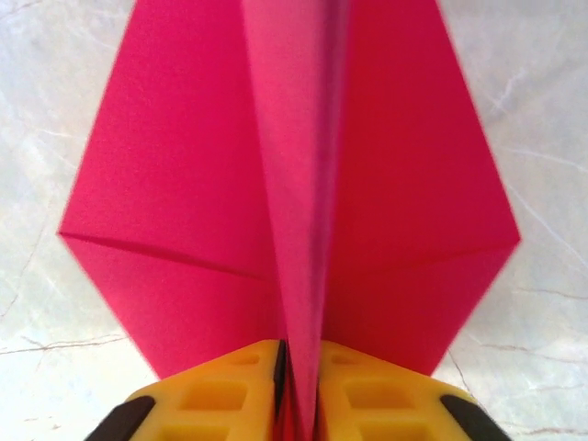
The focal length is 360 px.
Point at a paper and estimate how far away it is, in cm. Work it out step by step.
Pixel: (288, 181)
Endpoints: (63, 219), (512, 219)
Size in pixels = 512 - 63 = 449 px
Physical size ≈ 11.2 cm
Depth = focal length × physical size / size in pixels = 360 × 11.2 / 449 = 9.0 cm
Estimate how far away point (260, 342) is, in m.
0.086
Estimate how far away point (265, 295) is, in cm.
9.0
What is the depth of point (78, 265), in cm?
10.0
